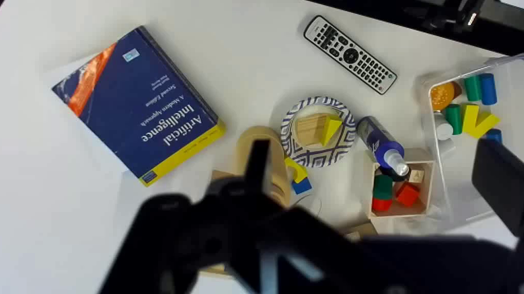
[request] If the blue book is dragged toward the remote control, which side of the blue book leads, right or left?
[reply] right
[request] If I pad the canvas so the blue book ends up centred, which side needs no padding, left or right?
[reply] right
